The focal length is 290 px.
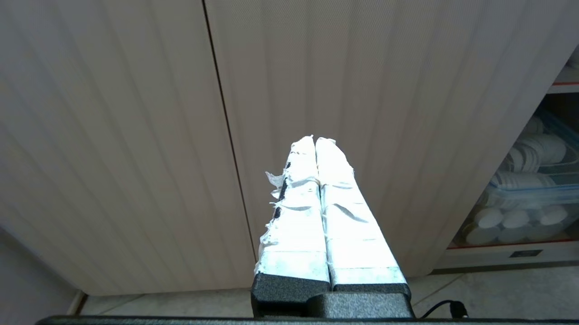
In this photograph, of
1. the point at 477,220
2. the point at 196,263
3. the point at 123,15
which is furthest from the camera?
the point at 477,220

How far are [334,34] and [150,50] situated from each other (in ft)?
0.652

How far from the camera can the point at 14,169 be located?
0.429 m

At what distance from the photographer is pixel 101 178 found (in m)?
0.445

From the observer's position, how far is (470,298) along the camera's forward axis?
74.3 cm

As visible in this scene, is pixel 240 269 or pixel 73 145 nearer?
pixel 73 145

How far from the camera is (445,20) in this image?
31.3cm

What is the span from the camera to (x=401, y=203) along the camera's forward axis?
525 millimetres

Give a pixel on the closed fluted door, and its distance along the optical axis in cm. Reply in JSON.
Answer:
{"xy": [362, 90], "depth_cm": 36.5}

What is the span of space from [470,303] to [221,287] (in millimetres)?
617

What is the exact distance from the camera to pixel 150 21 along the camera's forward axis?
0.980 feet

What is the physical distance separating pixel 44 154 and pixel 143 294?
489 millimetres

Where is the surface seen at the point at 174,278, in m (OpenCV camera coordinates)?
(-0.260, 0.253, 0.672)

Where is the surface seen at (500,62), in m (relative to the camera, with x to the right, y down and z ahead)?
(0.253, -0.126, 0.351)

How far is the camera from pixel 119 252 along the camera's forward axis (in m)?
0.589

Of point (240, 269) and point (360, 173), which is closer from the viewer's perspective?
point (360, 173)

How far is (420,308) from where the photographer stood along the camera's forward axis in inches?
28.78

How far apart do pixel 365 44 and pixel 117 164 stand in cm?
37.2
